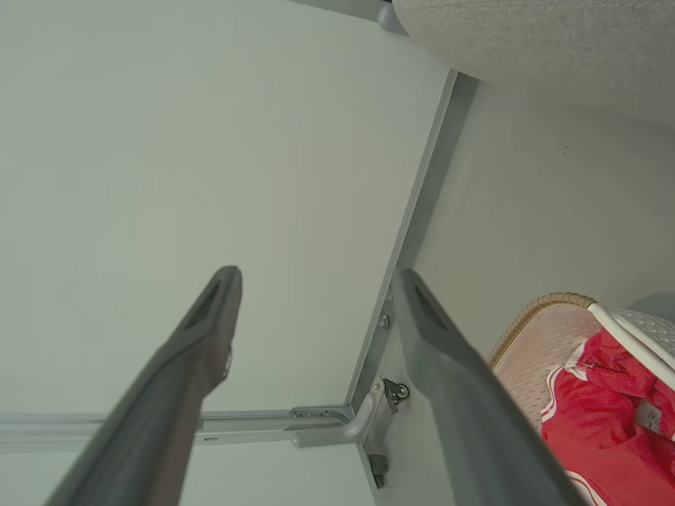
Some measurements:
[request] What distance is the spot at pixel (649, 215) from the camera at (inches)? Digits only.
[reply] 17.6
[request] depth from camera for the spot at pixel (623, 299)
Give it in inches. Digits only.
[reply] 18.5
[request] What's the depth of the spot at pixel (572, 25) in this frame (inches)? Digits only.
[reply] 7.7
